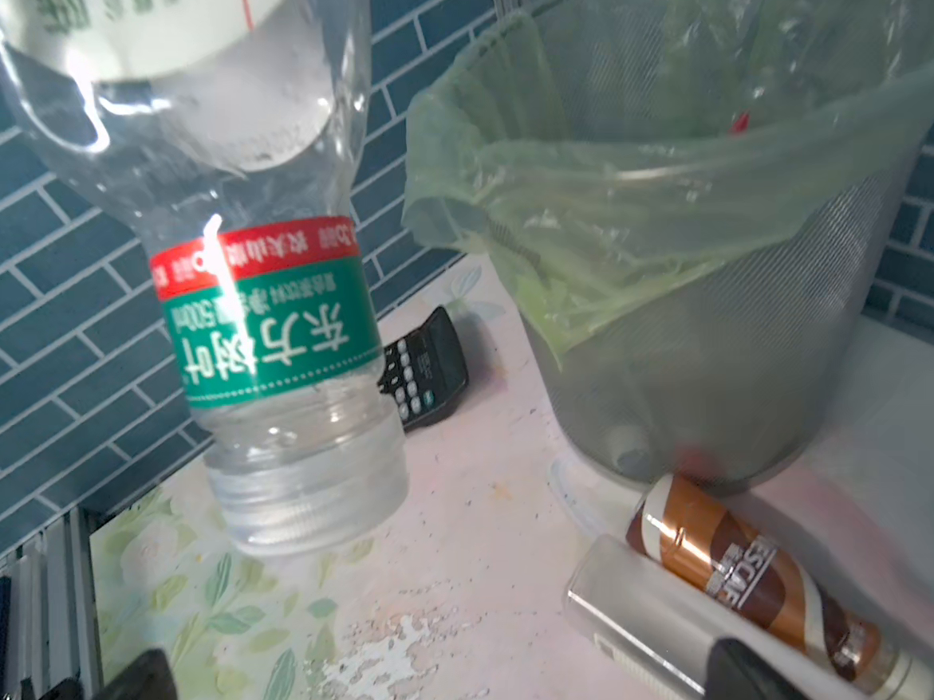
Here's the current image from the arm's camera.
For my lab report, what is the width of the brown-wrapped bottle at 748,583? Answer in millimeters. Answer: About 40 mm across.
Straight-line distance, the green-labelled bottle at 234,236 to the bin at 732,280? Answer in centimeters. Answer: ~24.0 cm
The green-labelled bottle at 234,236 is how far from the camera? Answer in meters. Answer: About 0.091 m from the camera.
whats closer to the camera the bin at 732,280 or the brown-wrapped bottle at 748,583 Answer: Closer: the bin
